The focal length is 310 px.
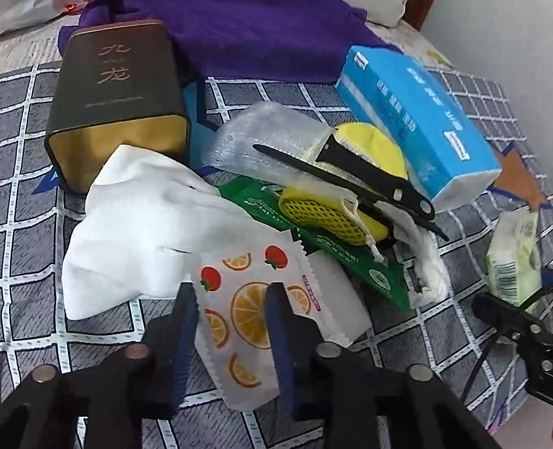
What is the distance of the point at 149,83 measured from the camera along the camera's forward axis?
146 millimetres

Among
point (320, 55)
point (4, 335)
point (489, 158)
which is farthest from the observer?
point (320, 55)

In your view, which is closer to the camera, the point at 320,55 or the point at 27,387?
the point at 27,387

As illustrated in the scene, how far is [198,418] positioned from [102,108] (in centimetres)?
16.4

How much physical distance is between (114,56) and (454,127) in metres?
0.25

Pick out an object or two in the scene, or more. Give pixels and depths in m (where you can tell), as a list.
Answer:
- black comb [362, 170]: 0.204 m
- white cloth bag [145, 226]: 0.125 m
- green packet [332, 256]: 0.160 m
- dark tin [114, 99]: 0.134 m
- yellow mesh sponge [322, 211]

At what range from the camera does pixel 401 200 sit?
198 mm

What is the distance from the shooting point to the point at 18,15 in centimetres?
21.2

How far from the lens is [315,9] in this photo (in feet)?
1.22

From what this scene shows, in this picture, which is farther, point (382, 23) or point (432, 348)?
point (382, 23)

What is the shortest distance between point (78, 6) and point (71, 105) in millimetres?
329

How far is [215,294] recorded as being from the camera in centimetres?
12.6

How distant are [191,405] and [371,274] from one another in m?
0.11

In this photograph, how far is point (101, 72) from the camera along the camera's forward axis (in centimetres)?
14.2

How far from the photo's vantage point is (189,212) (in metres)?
0.13

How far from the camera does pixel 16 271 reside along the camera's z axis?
129mm

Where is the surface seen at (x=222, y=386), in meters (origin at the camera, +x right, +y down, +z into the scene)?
(-0.020, 0.067, 0.115)

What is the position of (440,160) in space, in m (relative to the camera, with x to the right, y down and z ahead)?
(0.116, -0.043, 0.193)
